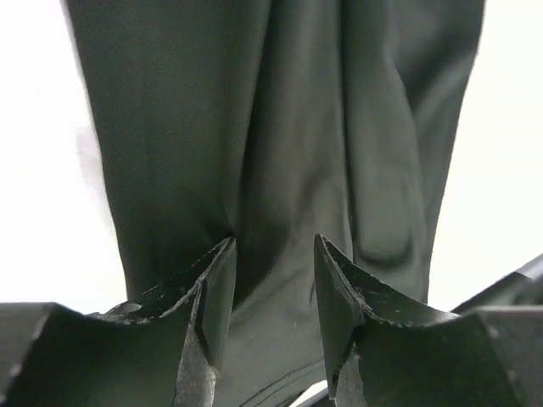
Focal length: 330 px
**Question:** How far the fingers are from the black cloth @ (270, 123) in millimetres? No need to be exact.
**Answer:** That's about 54mm.

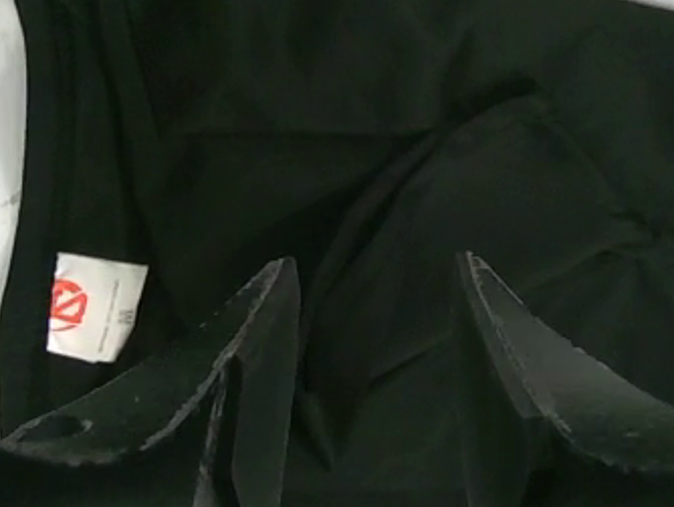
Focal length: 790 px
**Question:** How far the fingers are from the small white tag in millimetres? No need to be exact.
**Answer:** That's about 117mm.

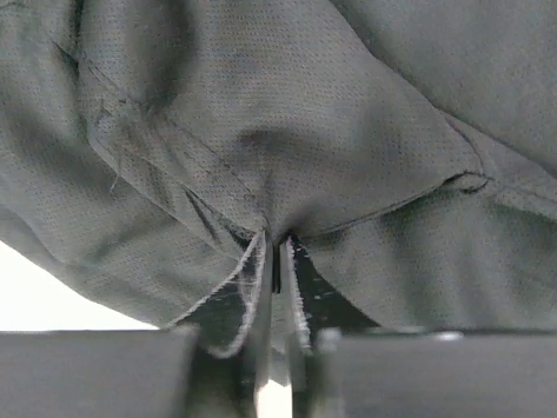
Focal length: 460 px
**Question:** How far the fingers are from the black cloth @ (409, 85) in millimetres? No need to be exact.
**Answer:** That's about 64mm.

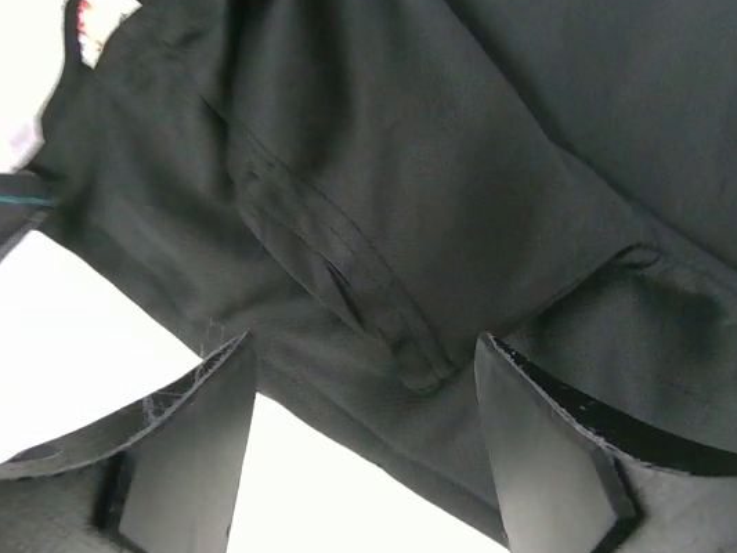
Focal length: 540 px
**Question:** How far the fingers are from the small white tag @ (105, 6) in millimetres? No need to be exact.
**Answer:** That's about 152mm.

